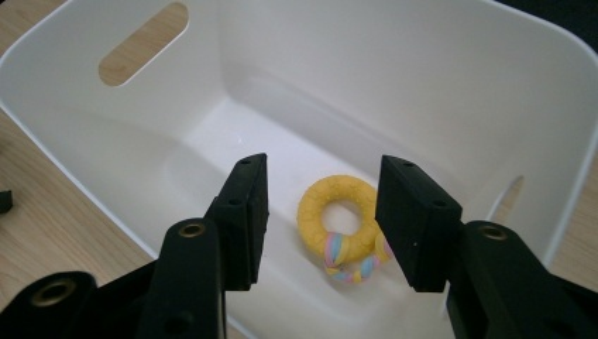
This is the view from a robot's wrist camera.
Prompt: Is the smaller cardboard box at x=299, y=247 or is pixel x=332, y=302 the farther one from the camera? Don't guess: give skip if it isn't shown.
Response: skip

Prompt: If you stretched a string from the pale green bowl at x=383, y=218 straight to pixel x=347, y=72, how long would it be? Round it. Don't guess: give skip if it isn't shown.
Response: skip

